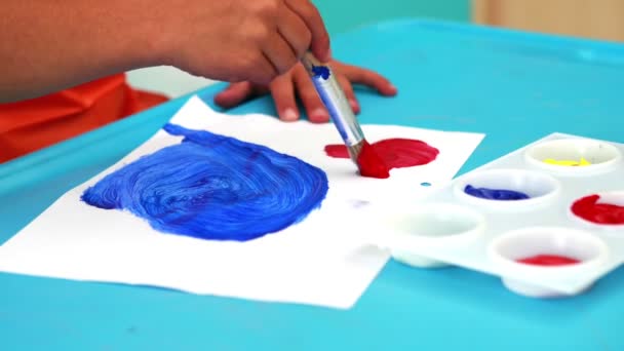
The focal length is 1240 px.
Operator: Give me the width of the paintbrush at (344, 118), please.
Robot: 1.2 centimetres
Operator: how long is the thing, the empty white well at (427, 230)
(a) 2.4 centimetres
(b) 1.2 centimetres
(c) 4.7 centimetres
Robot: c
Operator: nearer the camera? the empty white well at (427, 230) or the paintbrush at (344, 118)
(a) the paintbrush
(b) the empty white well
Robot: b
